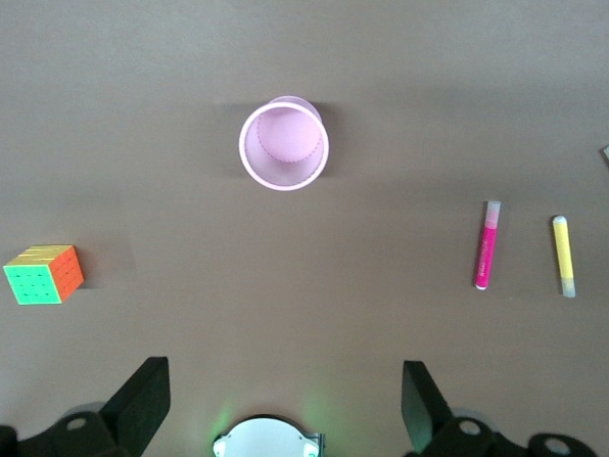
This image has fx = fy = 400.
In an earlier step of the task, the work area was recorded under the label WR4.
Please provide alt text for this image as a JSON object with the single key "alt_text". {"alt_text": "Overhead view of a puzzle cube, a light purple container and two pens on a grey surface, with a black gripper at the bottom edge."}
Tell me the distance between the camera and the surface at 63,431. 10.2 cm
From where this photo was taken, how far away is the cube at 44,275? 51.2 cm
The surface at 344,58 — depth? 45.5 cm
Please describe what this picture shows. The picture shows a grey surface seen from above, holding a colourful puzzle cube, a pale purple cup-like container and two capped pens, with parts of a black gripper visible at the lower edge.
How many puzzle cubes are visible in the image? One puzzle cube
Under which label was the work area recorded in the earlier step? The work area was recorded under the label WR4.
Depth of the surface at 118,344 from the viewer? 63.0 cm
